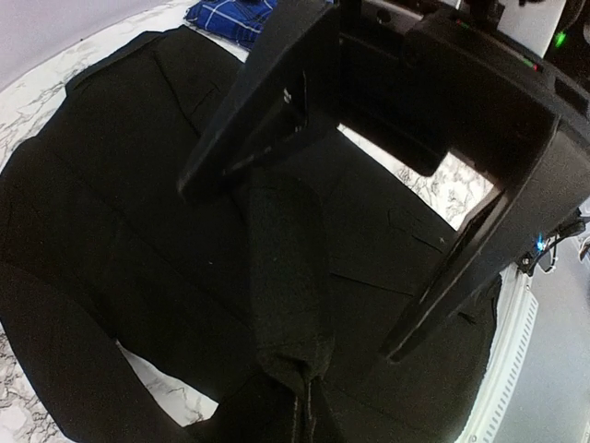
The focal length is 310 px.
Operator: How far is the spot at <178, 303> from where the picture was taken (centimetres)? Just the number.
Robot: 26.1
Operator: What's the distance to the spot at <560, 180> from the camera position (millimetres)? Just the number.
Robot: 61
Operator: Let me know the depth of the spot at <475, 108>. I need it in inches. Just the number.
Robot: 3.2
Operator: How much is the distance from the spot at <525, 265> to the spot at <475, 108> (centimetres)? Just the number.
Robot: 50.6
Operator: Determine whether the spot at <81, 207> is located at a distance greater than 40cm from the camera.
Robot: No
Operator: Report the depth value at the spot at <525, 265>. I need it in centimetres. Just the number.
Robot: 44.3
